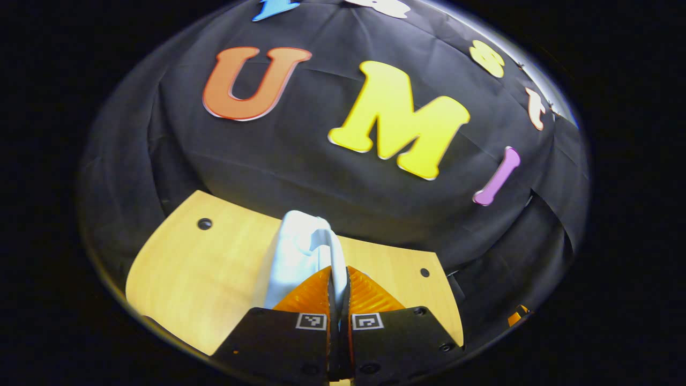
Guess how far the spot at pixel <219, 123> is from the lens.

14 inches

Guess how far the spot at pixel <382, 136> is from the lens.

16 inches

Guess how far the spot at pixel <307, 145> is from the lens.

16 inches

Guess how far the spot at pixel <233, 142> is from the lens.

15 inches

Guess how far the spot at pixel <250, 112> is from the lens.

14 inches

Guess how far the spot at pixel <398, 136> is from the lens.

16 inches

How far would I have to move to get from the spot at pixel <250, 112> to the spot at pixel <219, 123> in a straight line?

4 inches

